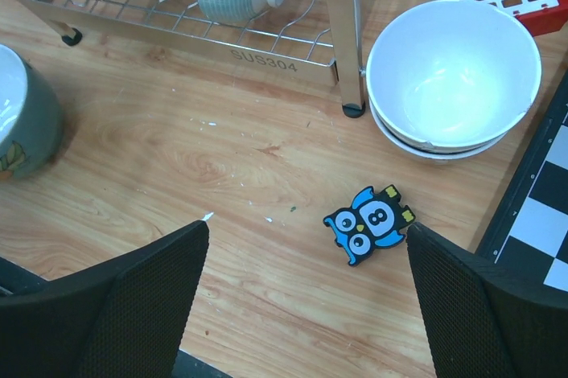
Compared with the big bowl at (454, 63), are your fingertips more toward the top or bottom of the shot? bottom
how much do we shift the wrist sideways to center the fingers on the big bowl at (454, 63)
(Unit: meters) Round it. right 0.12
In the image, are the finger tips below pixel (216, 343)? no
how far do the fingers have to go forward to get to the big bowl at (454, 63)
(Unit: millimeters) 175
